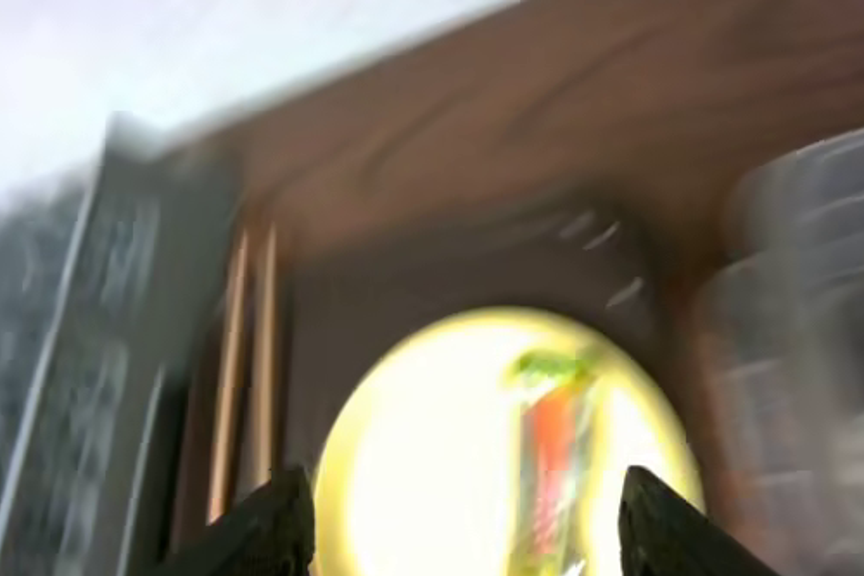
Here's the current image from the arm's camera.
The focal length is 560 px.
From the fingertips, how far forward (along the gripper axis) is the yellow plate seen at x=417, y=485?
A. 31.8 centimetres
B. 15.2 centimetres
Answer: B
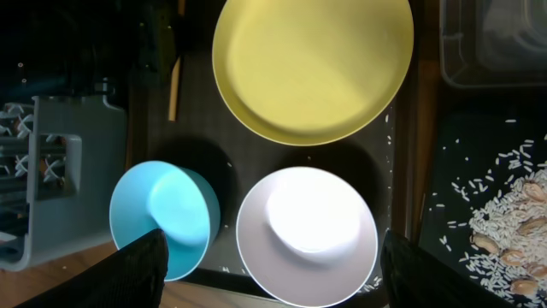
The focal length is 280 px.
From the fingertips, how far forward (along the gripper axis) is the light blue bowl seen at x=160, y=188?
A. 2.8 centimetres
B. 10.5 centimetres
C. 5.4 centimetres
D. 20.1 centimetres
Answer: D
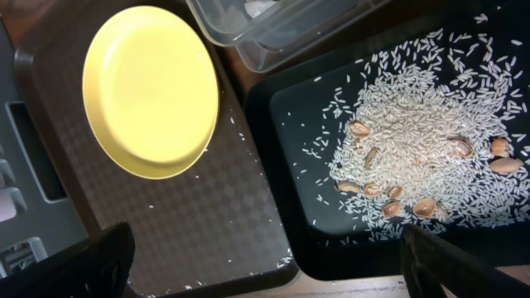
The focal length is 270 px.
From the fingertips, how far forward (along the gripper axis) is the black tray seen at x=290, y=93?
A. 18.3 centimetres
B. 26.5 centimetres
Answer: A
